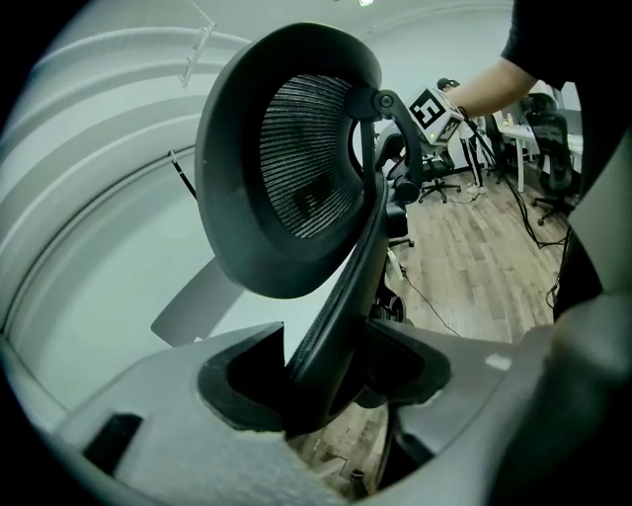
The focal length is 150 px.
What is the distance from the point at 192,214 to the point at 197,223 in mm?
71

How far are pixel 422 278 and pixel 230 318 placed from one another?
135.3 centimetres

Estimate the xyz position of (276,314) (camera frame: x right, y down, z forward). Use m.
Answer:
(-0.149, 0.226, 0.500)

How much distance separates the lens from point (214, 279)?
2.105ft

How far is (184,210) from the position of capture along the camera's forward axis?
74.9 centimetres

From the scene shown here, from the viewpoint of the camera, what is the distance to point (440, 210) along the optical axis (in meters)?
1.53

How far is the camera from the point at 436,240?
4.118 feet

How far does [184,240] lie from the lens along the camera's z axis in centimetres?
74.3

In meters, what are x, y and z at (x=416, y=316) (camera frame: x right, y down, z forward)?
(0.684, 0.453, 0.879)

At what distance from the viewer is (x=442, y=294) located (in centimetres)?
87.4

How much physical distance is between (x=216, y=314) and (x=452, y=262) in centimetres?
167.9

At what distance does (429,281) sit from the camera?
1.01 meters

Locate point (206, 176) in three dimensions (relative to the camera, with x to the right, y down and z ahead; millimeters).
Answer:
(-74, -51, 80)

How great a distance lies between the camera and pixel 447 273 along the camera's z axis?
95.8 centimetres

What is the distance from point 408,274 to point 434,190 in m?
1.59

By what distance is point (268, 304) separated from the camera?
567mm

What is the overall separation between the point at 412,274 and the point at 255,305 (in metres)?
1.22
